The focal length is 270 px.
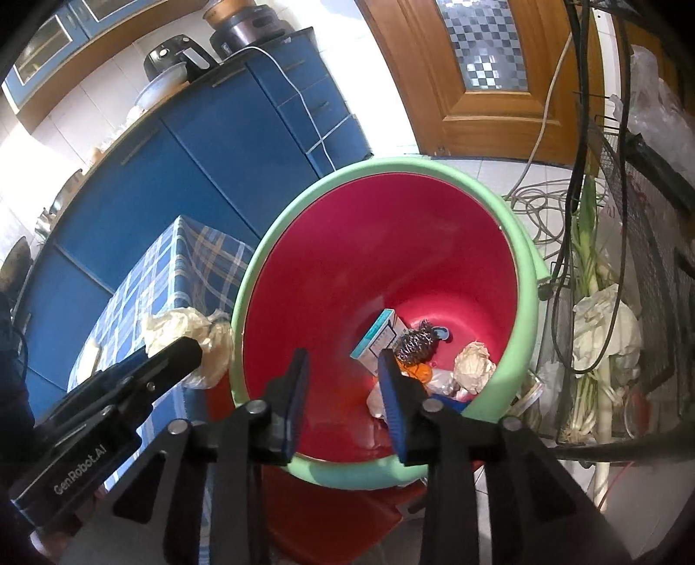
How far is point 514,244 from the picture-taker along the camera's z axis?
0.413 ft

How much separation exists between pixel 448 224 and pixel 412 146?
1.166 metres

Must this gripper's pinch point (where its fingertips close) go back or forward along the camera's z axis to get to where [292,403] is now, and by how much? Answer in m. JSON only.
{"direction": "back", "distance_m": 0.047}

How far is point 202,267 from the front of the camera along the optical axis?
40.7 cm

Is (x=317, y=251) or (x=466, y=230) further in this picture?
(x=317, y=251)

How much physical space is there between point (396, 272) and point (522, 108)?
92.7 centimetres

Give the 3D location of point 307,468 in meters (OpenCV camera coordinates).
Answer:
(-0.019, 0.094, 0.115)

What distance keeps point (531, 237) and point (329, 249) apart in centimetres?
74.1

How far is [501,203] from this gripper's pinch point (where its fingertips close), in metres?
0.132

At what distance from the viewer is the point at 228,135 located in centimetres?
72.0

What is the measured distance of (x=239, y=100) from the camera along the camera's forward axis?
0.697 meters

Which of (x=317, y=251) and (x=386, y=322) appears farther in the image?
(x=386, y=322)

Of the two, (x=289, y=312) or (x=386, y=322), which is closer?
(x=289, y=312)

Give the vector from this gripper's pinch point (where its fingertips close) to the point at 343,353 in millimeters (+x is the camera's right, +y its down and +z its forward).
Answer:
(-2, 53, 231)

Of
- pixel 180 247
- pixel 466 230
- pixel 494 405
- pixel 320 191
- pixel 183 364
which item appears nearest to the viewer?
pixel 494 405

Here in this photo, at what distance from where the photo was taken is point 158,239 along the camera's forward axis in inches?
15.96

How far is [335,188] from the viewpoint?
24.3 centimetres

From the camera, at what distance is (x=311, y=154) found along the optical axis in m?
1.016

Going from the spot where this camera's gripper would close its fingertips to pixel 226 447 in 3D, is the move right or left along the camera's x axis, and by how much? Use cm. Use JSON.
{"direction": "left", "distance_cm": 3.3}

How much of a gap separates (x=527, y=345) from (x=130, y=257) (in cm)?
85.6

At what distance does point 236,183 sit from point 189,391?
819 millimetres

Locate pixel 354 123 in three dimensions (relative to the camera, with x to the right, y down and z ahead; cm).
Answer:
(4.9, -81.5, 114.3)

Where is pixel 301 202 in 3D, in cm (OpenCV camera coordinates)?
(-4.2, -8.3, 24.9)

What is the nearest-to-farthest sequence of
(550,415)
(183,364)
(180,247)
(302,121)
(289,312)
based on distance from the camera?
(183,364) → (289,312) → (180,247) → (550,415) → (302,121)

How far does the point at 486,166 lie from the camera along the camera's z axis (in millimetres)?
933

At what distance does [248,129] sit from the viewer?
76.7 cm

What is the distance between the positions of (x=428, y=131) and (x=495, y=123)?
300mm
